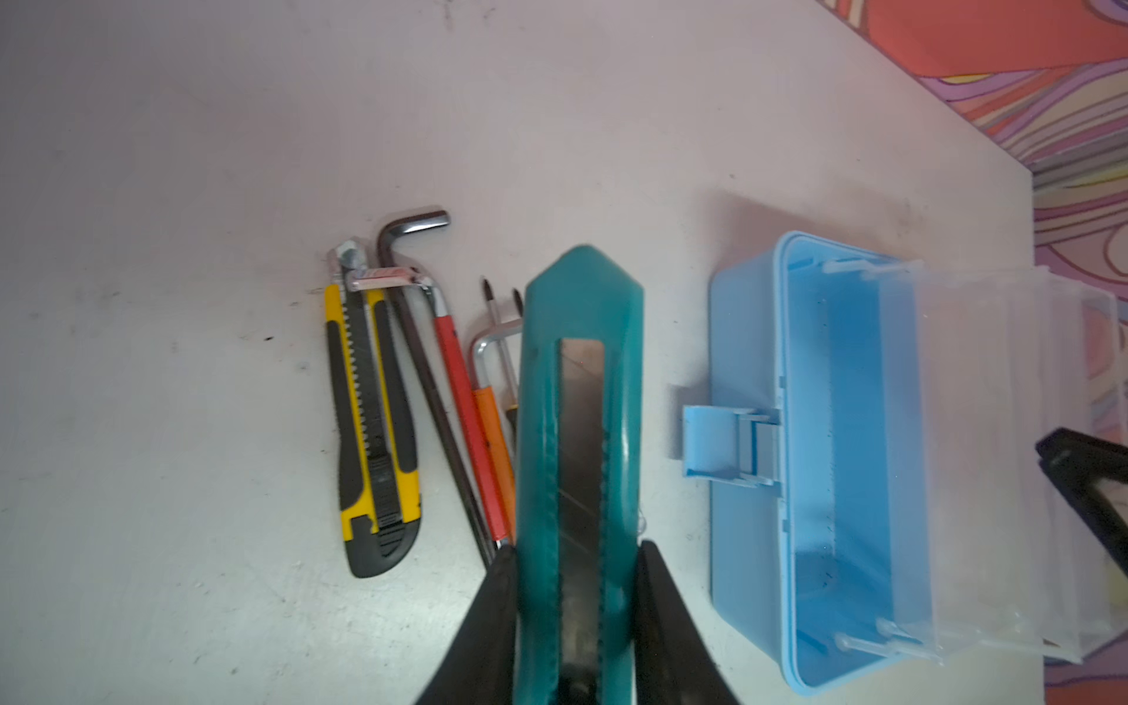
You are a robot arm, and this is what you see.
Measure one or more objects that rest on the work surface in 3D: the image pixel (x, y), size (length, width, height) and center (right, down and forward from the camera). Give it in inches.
- yellow black utility knife: [380, 508]; [6.3, 1.4, 0.8]; [-4.1, 1.0, 8.4] in

